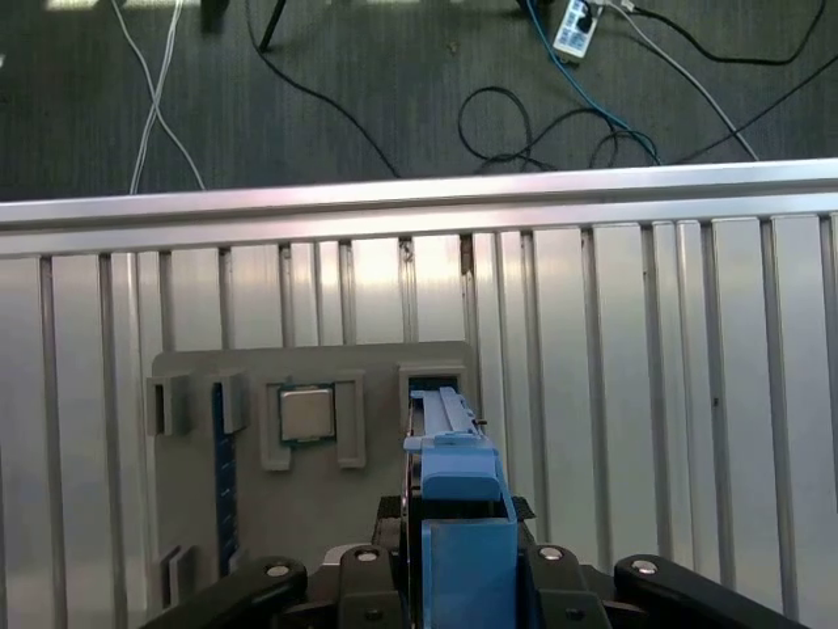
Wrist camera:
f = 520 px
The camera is 343 millimetres above the work surface.
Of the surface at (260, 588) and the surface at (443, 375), the surface at (443, 375) is lower.
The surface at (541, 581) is 239 millimetres above the work surface.
